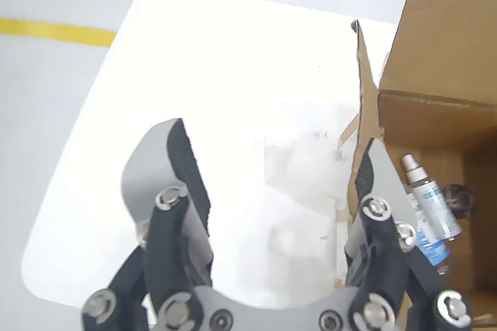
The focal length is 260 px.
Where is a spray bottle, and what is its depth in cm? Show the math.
Position in the image: (428, 199)
Opposite edges: (406, 154), (451, 240)
Span in pixels = sqrt((451 - 406)^2 + (240 - 154)^2) = 97 px
Physical span ≈ 13.8 cm
Distance from the camera = focal length * physical span / span in pixels = 260 * 13.8 / 97 = 37.0 cm
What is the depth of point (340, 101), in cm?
46.8
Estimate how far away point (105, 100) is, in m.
0.43
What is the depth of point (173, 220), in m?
0.08
